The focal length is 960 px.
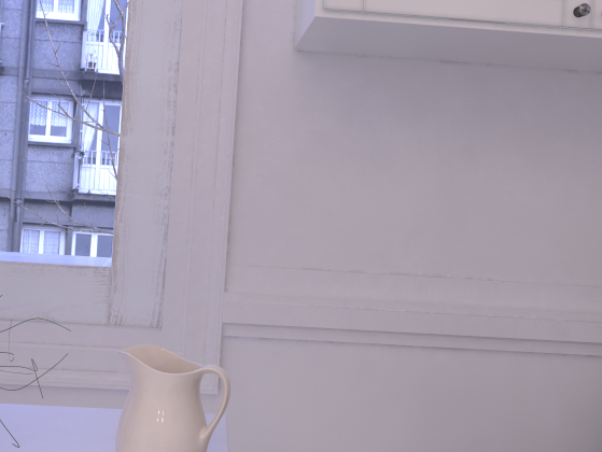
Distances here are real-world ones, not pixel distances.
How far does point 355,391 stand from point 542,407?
0.36 m

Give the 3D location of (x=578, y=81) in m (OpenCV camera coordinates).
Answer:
(0.53, -0.28, 1.83)

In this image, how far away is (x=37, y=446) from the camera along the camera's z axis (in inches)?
50.3

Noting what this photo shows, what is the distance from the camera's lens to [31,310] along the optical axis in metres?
1.79

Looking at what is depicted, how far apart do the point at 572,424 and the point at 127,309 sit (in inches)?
34.4

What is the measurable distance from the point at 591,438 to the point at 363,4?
988 millimetres

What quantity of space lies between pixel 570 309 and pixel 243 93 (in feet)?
2.43

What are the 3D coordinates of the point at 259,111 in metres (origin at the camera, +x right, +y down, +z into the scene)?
(-0.08, -0.21, 1.77)

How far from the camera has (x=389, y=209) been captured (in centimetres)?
181

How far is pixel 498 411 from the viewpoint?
185 cm

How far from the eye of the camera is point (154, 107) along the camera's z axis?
1791 millimetres

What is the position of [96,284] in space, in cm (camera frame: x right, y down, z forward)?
(-39, 11, 180)

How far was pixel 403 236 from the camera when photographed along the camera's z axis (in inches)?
71.3

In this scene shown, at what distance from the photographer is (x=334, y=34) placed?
156cm

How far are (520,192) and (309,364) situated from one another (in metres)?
0.52

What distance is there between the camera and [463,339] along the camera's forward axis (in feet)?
5.97

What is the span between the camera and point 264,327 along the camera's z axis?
1.78m

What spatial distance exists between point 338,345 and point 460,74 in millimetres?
561

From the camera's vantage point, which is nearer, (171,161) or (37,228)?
(171,161)

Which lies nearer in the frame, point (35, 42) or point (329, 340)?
point (329, 340)
